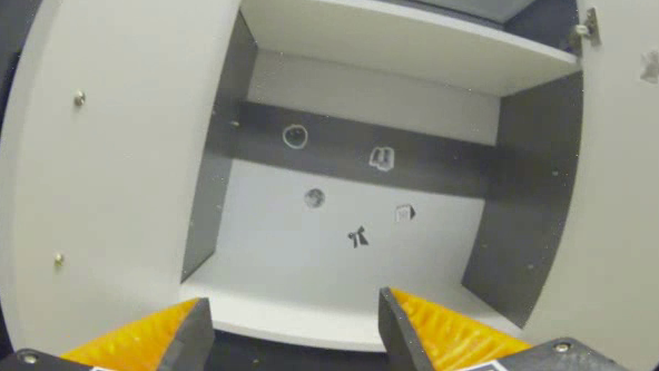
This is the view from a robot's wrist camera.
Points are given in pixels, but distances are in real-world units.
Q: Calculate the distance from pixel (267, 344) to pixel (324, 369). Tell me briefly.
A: Just about 13.5 cm.
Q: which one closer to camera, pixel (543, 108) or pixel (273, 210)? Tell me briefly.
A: Pixel (543, 108), by the look of it.
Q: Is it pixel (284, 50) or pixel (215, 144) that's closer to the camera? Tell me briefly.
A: Looks like pixel (215, 144).
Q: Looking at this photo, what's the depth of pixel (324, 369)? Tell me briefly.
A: Roughly 62.1 cm.
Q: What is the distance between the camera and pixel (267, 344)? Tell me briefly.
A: 67.9 cm, roughly.
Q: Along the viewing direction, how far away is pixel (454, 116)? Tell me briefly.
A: 65.7 cm, roughly.
